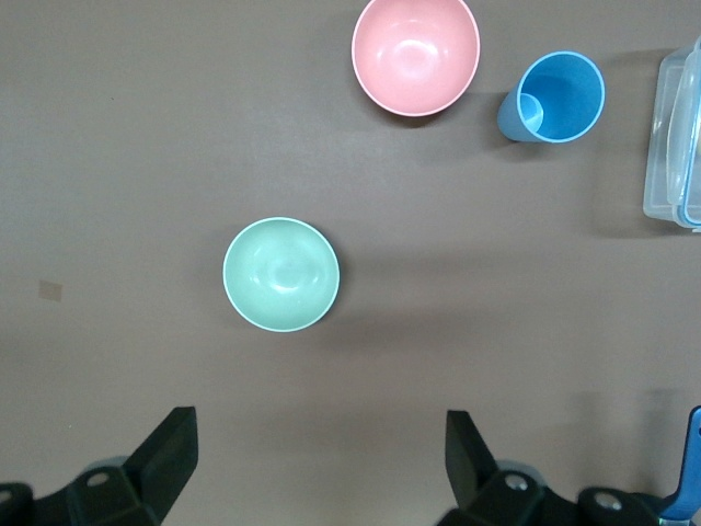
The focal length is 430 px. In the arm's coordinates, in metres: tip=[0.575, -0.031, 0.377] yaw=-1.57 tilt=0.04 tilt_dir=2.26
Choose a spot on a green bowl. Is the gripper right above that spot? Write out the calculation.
Green bowl: at (280, 265)
Where the gripper would land: (350, 270)
Offset right in the image ≈ -0.087 m
Offset up in the image ≈ 0.008 m
Image right, in the arm's axes = (cos(yaw), sin(yaw)) = (cos(-1.57), sin(-1.57)) = (0.001, -1.000)
Image up, in the arm's axes = (-sin(yaw), cos(yaw)) = (1.000, 0.001)
Move = offset right × image right + offset up × image up = -0.087 × (0.001, -1.000) + 0.008 × (1.000, 0.001) = (0.008, 0.087) m
New position = tip + move = (0.575, -0.031) + (0.008, 0.087) = (0.583, 0.056) m
Distance to move = √(0.008² + 0.087²) = 0.087 m
Lined up (within 0.02 m)? 0.087 ≥ 0.02, so no
